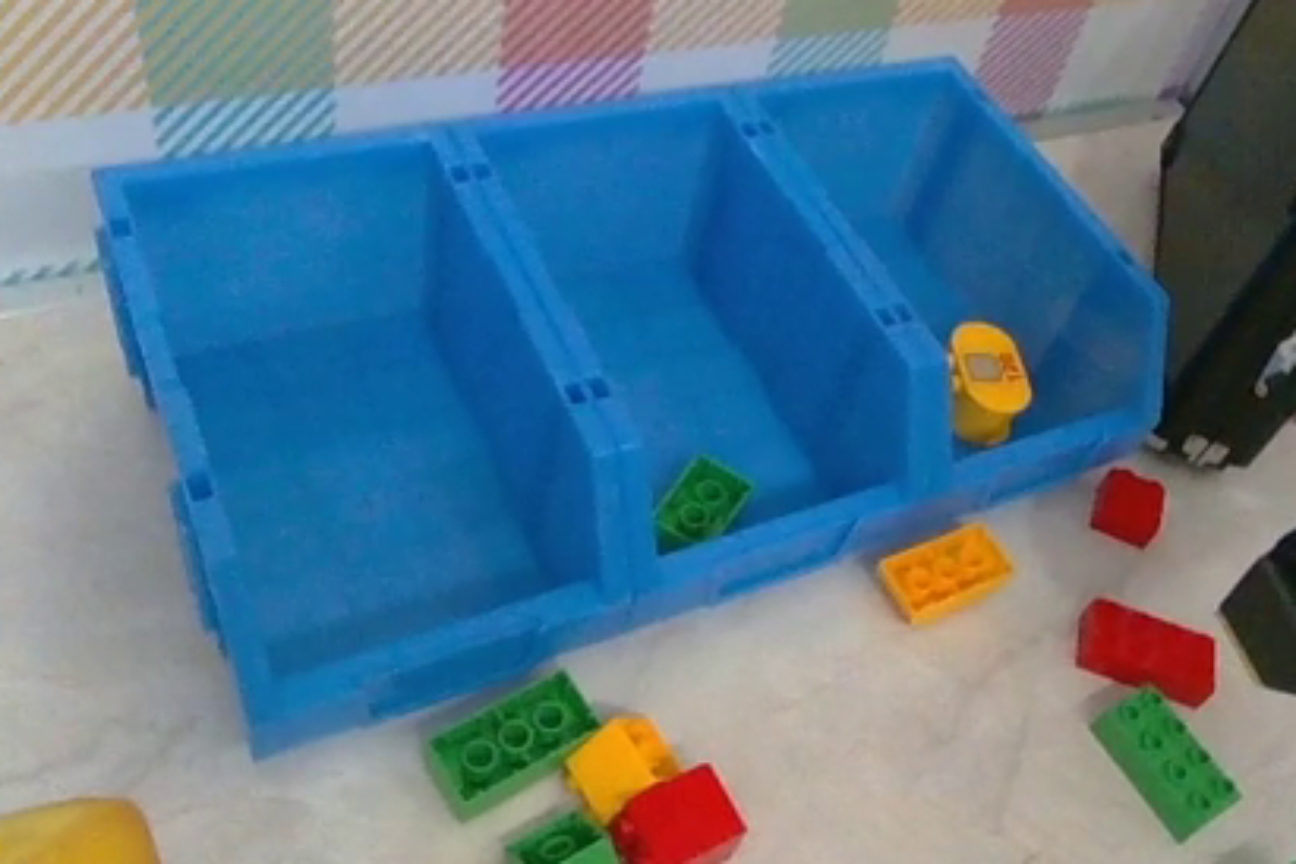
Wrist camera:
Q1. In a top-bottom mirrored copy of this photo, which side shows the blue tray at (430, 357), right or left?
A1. Left

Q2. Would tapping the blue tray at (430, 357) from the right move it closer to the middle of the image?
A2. No

